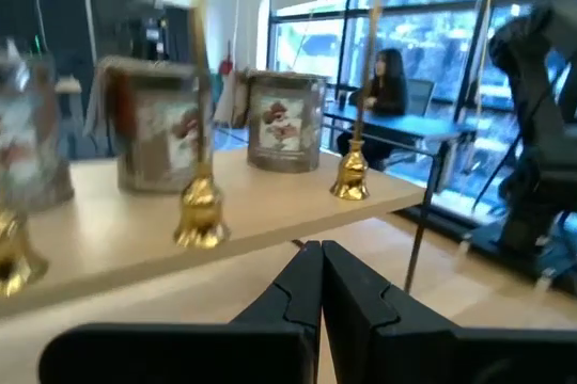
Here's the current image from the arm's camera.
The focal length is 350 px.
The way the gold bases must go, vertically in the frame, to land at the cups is up.
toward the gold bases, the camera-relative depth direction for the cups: closer
